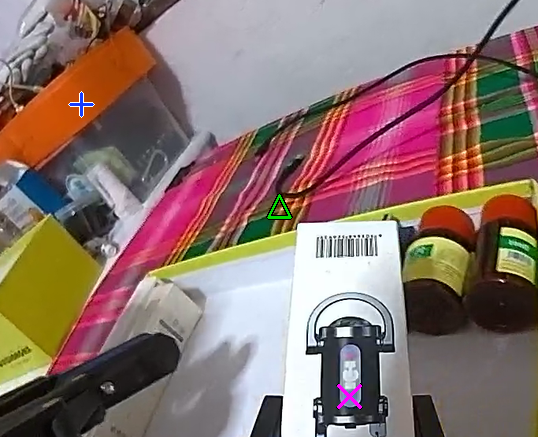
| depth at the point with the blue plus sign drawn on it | 59.3 cm |
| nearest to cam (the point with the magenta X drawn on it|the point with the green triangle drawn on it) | the point with the magenta X drawn on it |
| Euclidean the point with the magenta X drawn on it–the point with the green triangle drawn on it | 29.0 cm |
